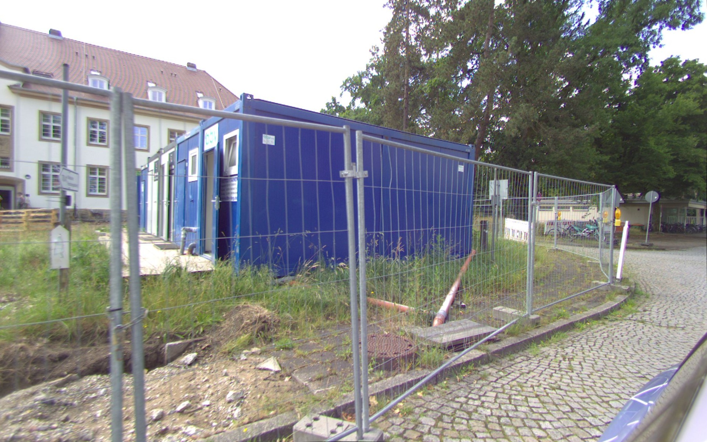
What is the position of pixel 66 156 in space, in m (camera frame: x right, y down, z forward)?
(-22.35, -4.61, 28.90)

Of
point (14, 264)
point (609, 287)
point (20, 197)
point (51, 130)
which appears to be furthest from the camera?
point (51, 130)

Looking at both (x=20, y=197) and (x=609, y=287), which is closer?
(x=609, y=287)

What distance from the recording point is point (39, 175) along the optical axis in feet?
91.9

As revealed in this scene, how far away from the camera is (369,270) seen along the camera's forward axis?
6.26 metres

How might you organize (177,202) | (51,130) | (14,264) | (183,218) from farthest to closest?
1. (51,130)
2. (177,202)
3. (183,218)
4. (14,264)

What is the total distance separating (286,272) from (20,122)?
3250 centimetres

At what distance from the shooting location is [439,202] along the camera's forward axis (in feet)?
27.8

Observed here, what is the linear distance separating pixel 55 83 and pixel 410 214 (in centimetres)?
696

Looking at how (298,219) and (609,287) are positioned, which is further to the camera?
(609,287)

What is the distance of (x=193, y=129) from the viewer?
809 centimetres

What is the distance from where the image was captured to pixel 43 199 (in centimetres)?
2816

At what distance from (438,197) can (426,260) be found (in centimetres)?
227

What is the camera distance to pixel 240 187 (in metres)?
5.65

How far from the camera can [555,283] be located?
7513mm

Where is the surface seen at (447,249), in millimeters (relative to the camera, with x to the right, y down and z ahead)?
(2197, 709, 8155)

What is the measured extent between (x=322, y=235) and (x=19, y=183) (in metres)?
32.0

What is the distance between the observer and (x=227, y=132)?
619 centimetres

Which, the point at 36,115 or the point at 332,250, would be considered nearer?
the point at 332,250

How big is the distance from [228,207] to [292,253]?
4.40ft

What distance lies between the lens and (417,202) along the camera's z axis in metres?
8.08

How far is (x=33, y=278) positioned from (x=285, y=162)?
4.01 meters

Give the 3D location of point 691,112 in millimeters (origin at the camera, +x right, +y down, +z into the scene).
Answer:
(34780, -10141, 37084)
